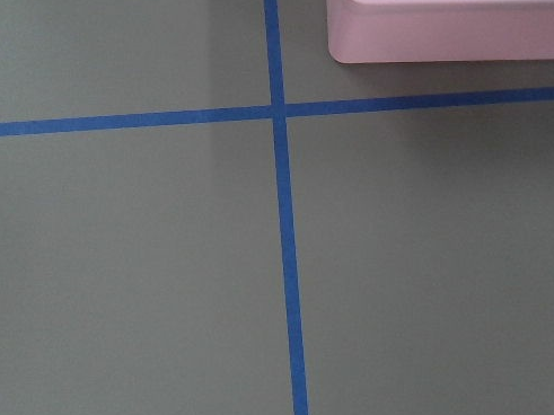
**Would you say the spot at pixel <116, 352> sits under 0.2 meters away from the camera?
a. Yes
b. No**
b.

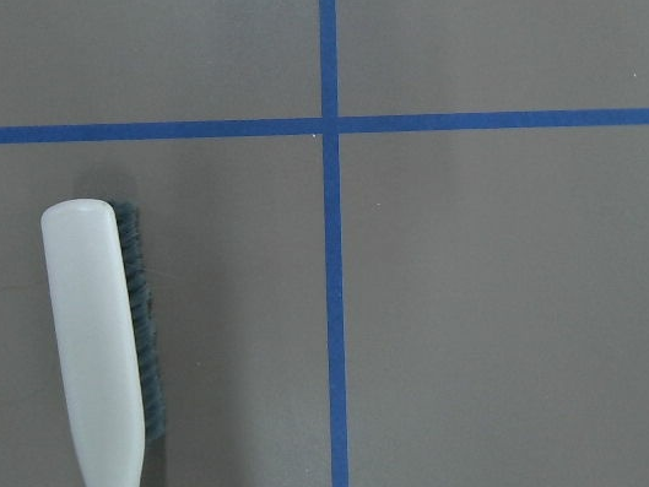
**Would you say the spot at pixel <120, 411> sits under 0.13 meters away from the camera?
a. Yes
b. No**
b.

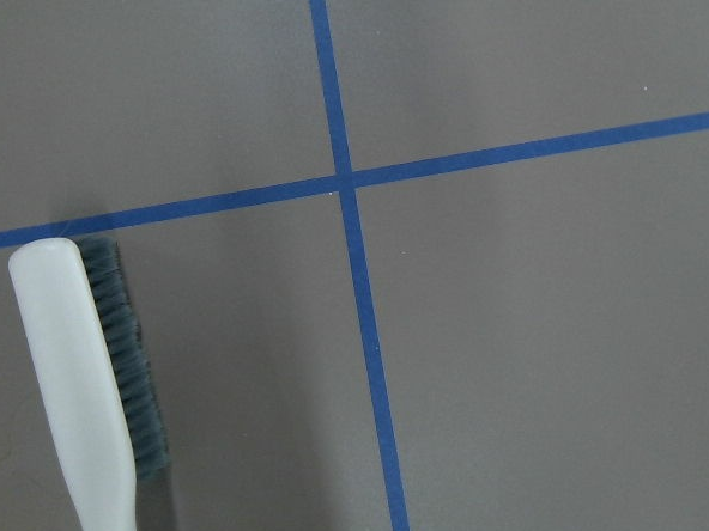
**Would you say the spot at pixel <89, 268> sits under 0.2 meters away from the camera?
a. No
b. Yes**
a.

